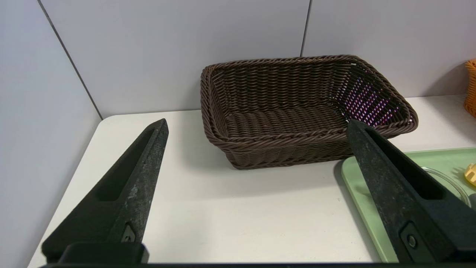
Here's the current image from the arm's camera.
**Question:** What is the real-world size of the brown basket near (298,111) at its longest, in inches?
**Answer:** 11.8 inches

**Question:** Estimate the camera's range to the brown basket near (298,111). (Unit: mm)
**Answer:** 479 millimeters

